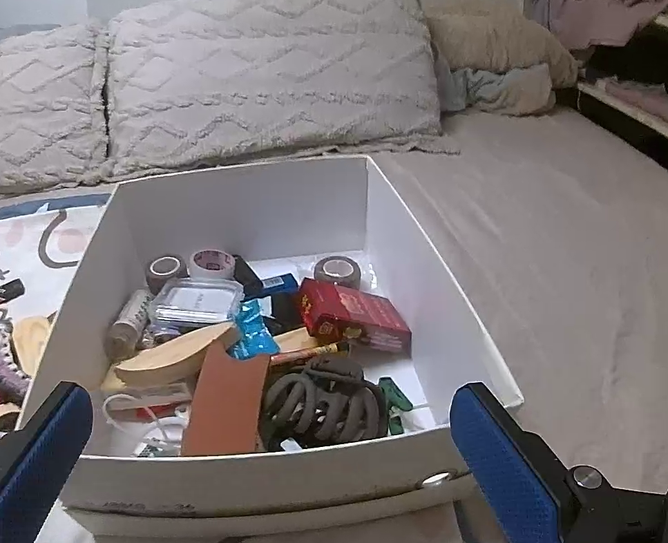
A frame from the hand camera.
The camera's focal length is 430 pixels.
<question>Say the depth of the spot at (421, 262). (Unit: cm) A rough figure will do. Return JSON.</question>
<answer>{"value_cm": 32}</answer>
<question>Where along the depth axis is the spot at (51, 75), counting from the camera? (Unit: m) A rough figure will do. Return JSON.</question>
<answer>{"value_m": 0.64}</answer>
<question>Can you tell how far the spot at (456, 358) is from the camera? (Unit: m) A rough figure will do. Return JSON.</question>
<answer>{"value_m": 0.27}</answer>
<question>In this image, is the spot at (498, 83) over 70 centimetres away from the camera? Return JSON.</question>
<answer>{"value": true}</answer>
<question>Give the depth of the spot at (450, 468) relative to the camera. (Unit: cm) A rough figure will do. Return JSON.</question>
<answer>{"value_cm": 22}</answer>
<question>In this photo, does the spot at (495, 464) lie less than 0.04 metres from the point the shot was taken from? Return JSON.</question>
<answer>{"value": false}</answer>
